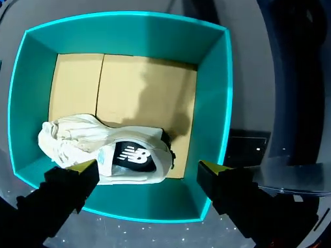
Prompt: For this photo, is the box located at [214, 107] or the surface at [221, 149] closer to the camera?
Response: the surface at [221, 149]

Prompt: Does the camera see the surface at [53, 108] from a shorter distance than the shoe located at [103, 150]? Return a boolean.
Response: false

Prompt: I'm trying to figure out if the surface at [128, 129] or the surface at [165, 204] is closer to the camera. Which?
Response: the surface at [165, 204]

